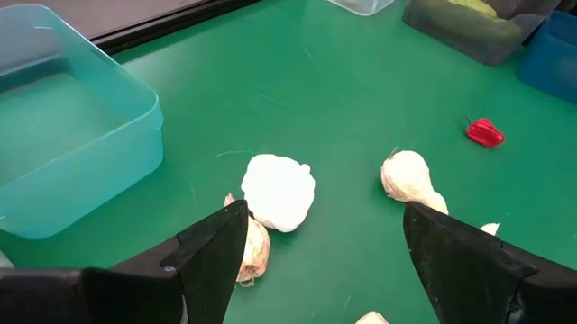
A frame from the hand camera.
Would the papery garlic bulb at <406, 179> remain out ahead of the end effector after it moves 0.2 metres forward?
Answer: no
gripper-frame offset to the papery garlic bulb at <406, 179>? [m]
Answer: 0.088 metres to the right, 0.042 metres down and 0.134 metres forward
